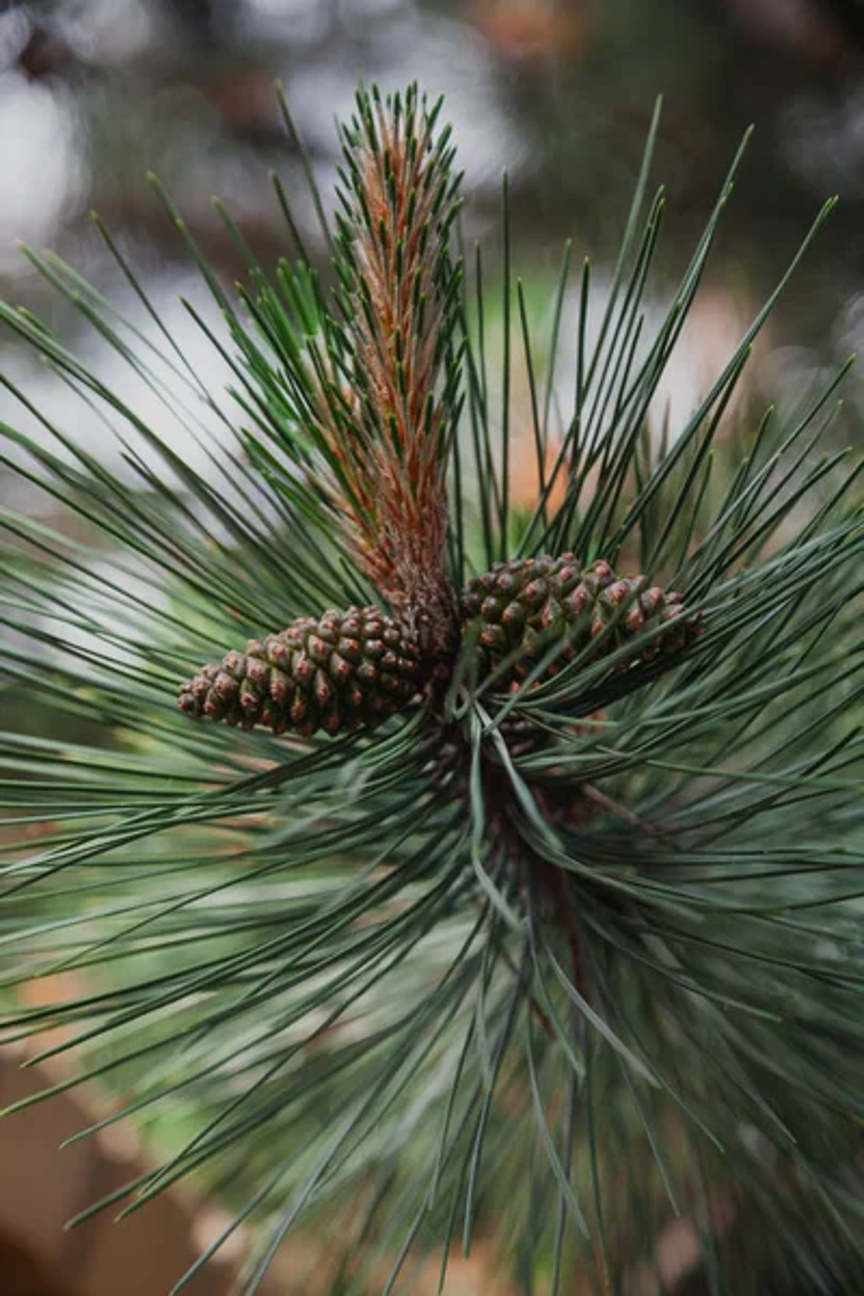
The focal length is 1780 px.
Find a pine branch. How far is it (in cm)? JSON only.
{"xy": [396, 357], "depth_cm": 38.0}
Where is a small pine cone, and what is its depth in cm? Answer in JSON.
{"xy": [312, 677], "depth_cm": 37.6}
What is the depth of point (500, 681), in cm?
41.1
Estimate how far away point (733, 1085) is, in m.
0.491
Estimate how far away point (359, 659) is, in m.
0.385
